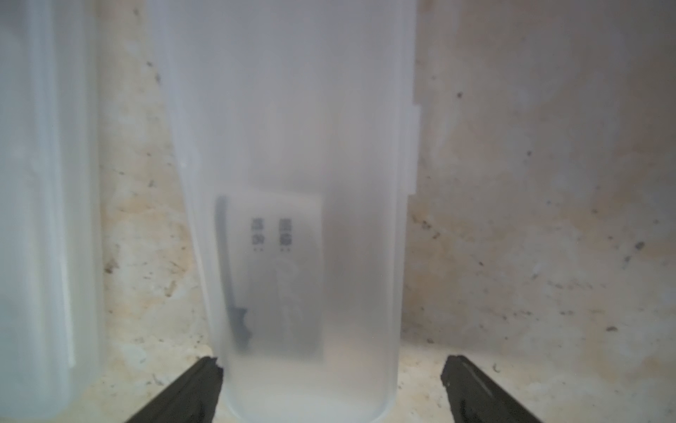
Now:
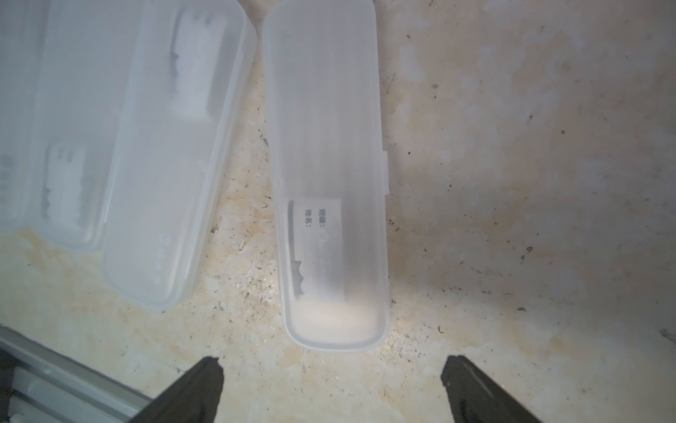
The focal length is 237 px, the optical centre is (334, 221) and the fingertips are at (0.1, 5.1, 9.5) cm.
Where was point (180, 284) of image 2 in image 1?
[63, 376]
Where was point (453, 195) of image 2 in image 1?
[532, 171]
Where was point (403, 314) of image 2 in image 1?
[444, 356]
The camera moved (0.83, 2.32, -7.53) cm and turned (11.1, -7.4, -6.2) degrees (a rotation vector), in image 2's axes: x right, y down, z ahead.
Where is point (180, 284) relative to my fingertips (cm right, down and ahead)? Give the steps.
Match in image 1: (63, 376)
Lens distortion: small
Without the rotation = (63, 376) rotated by (-11.1, 7.4, 6.2) degrees = (79, 392)
Parallax in y = 392 - 284 = 108 px
Pixels from centre = 392 - 221 = 171 px
Depth = (focal length × move down - pixels from centre × move ahead) / parallax = (237 × 2.32 - 171 × (-7.53)) / 108 = (549.84 - (-1287.63)) / 108 = 1837.47 / 108 = 17.0 cm
Right of the camera ≈ -11.1 cm
Down from the camera ≈ 4.2 cm
Offset = (right, down, depth) - fingertips = (-11.1, 4.2, 17.0) - (0.1, 5.1, 9.5) = (-11.2, -0.9, 7.5) cm
If I closed now, would that point be between the fingertips? no
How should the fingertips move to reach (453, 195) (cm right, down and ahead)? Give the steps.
Match in image 1: (532, 171)
Lens distortion: small
Without the rotation = (532, 171) rotated by (-11.1, 7.4, 6.2) degrees = (589, 240)
Parallax in x = 589 - 453 = 136 px
Pixels from centre = 589 - 334 = 255 px
Depth = (focal length × move right - pixels from centre × move ahead) / parallax = (237 × 0.83 - 255 × (-7.53)) / 136 = (196.71 - (-1920.15)) / 136 = 2116.86 / 136 = 15.6 cm
Right of the camera = (x - centre x) × depth / focal length = (453 - 334) × 15.6 / 237 = 7.8 cm
Down from the camera = (y - centre y) × depth / focal length = (195 - 221) × 15.6 / 237 = -1.7 cm
Offset = (right, down, depth) - fingertips = (7.8, -1.7, 15.6) - (0.1, 5.1, 9.5) = (7.7, -6.8, 6.1) cm
If I closed now, would that point be between the fingertips? no
